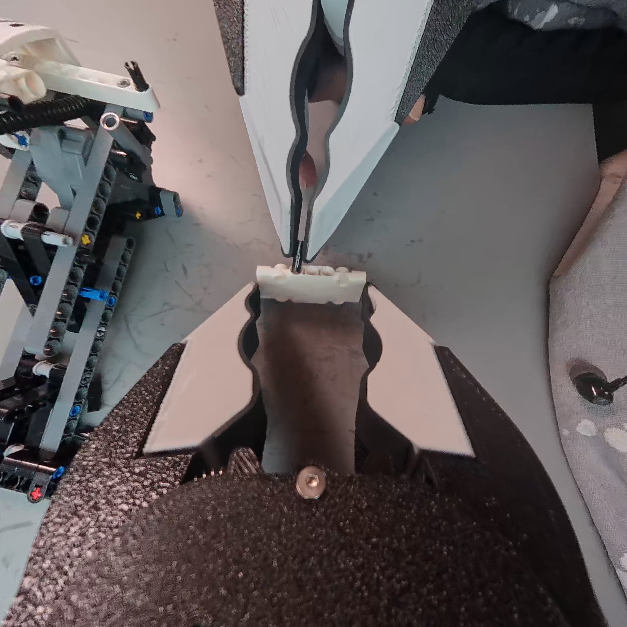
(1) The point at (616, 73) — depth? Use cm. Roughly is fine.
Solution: Looks like 19 centimeters.
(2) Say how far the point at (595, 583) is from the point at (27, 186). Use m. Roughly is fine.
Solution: 0.32 meters
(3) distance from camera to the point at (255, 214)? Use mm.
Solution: 168 millimeters.
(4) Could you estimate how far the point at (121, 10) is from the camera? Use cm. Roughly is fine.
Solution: 20 centimeters from the camera.
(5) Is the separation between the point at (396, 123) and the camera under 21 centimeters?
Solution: yep
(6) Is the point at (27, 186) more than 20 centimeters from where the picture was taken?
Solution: nope
